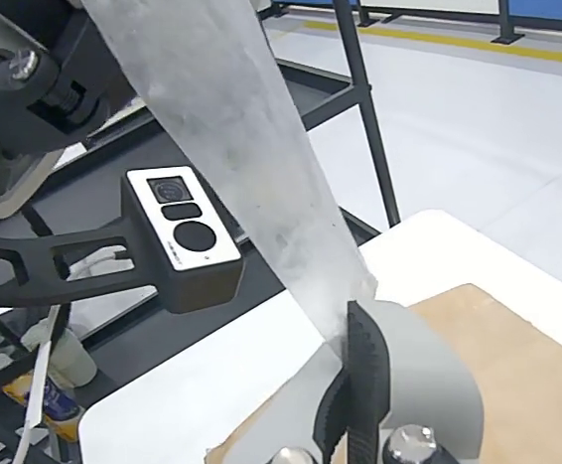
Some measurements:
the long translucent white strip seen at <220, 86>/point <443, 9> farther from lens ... Point <443, 9>
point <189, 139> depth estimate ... 10 cm
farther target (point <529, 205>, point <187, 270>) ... Point <529, 205>
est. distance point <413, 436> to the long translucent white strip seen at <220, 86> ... 7 cm
